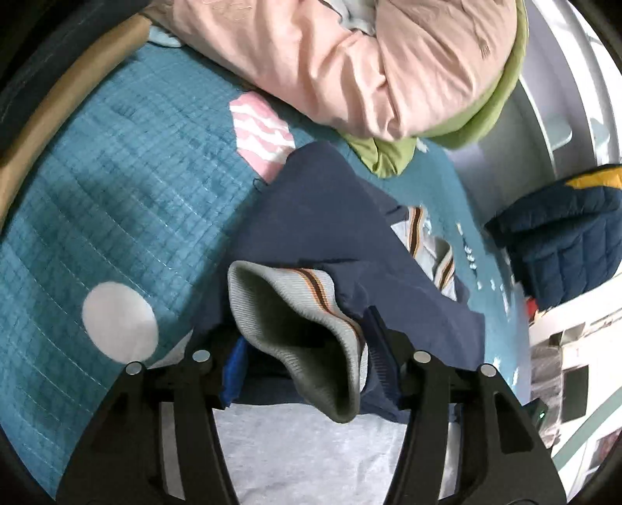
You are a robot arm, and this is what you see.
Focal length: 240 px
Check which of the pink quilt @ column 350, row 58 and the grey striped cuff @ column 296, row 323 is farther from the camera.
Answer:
pink quilt
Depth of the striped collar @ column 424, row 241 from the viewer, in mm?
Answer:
268
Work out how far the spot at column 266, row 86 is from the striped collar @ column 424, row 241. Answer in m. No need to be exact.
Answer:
0.24
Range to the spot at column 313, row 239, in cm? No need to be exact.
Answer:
14
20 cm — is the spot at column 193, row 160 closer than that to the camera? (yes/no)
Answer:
Yes.
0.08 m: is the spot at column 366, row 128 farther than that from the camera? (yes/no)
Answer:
Yes.
